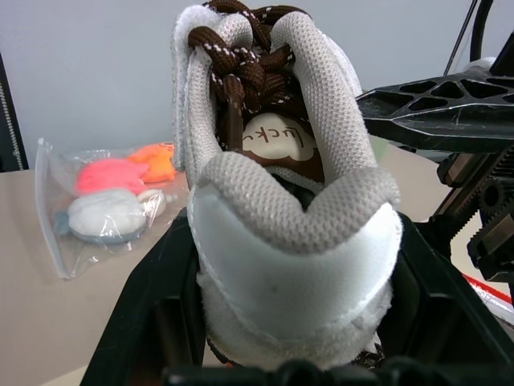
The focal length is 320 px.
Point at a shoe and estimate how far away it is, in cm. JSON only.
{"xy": [295, 223], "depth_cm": 5.6}
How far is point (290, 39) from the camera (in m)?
0.088
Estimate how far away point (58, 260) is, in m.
0.336
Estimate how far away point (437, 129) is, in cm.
8.6
